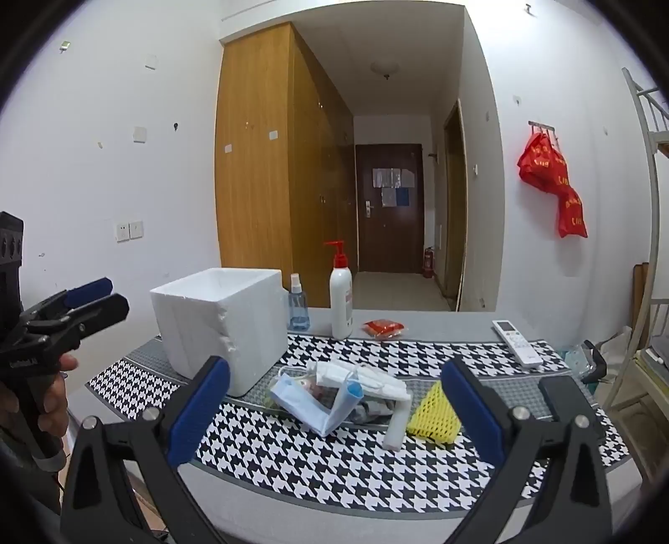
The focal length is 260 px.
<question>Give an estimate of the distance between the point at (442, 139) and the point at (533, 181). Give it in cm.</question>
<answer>approximately 198.4cm</answer>
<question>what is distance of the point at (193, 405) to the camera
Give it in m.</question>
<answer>approximately 0.073m</answer>
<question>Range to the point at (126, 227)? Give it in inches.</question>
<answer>approximately 37.4in</answer>
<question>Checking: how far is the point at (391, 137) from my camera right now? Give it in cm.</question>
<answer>approximately 343.6cm</answer>
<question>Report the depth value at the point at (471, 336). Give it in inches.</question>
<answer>approximately 19.5in</answer>
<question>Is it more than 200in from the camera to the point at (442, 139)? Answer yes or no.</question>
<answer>no</answer>
